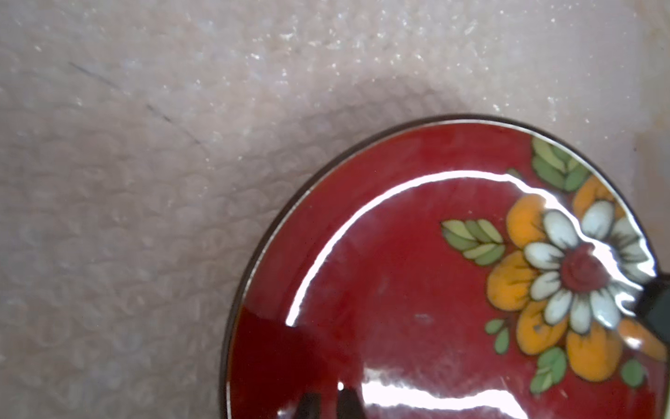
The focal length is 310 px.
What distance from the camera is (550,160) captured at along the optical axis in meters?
0.128

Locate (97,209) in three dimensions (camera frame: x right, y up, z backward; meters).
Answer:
(-0.074, 0.000, -0.094)

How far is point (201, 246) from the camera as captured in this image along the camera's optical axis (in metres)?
0.104

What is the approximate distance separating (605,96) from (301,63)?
7.56 inches

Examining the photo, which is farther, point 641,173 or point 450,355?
point 641,173

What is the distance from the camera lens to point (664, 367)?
13.1cm

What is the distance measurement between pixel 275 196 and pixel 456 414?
103mm

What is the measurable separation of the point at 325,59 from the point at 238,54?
0.034 meters

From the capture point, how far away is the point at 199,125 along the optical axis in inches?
4.26

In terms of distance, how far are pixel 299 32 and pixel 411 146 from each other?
6.2cm

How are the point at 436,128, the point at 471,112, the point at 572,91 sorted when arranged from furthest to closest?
the point at 572,91, the point at 471,112, the point at 436,128

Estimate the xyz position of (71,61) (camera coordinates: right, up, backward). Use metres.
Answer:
(-0.081, 0.043, -0.096)

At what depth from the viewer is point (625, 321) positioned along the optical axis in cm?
13.2

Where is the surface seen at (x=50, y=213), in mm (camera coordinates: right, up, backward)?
(-85, -1, -90)

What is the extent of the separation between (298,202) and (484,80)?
121 mm

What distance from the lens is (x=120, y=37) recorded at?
0.102 m

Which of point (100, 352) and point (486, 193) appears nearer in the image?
point (100, 352)

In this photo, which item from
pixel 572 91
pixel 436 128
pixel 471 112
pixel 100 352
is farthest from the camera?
pixel 572 91

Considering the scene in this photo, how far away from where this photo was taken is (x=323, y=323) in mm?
106

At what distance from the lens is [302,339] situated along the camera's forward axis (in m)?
0.102

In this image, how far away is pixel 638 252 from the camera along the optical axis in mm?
133

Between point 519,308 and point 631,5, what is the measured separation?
222mm

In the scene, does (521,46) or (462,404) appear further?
(521,46)
